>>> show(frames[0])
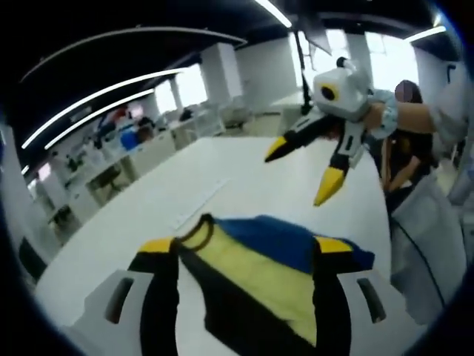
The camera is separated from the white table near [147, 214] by 50.5 centimetres.
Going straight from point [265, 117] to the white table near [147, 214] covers 471.9 centimetres.
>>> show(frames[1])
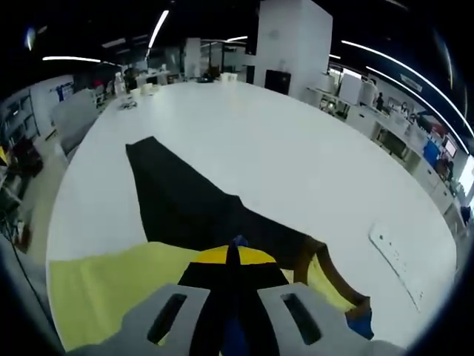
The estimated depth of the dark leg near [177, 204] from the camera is 22.6 centimetres.
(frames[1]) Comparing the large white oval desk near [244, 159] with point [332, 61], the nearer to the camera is the large white oval desk near [244, 159].
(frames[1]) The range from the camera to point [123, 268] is 13.7 centimetres.
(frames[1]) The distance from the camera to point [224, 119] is 48.4 centimetres.
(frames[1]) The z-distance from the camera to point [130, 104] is 65.5 centimetres.
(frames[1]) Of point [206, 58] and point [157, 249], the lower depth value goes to point [157, 249].
